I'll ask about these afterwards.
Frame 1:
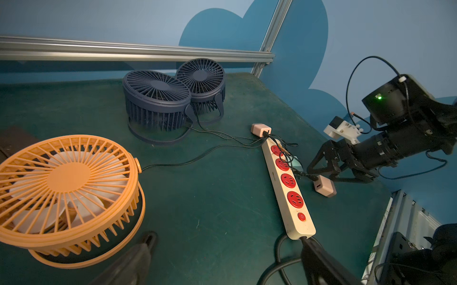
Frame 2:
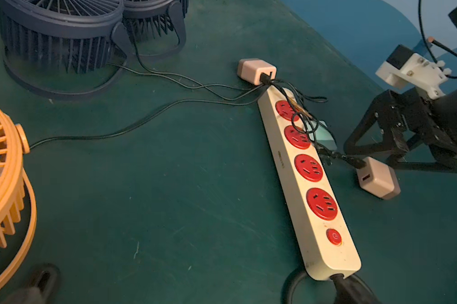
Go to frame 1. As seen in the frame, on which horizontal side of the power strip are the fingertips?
left
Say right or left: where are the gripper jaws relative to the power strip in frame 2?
left
